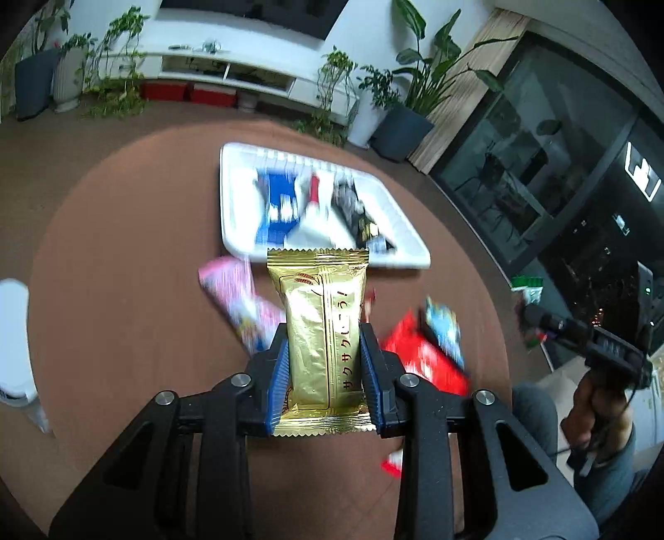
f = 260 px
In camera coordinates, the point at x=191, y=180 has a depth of 27.7 centimeters.
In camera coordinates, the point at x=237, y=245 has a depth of 20.1 centimeters.
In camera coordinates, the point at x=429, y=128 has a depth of 190.5 centimeters.
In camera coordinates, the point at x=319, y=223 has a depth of 24.8 centimeters.
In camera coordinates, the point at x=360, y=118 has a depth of 182.9 centimeters.
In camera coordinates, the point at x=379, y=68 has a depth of 165.7 centimeters.
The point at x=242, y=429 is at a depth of 6.3 centimeters.
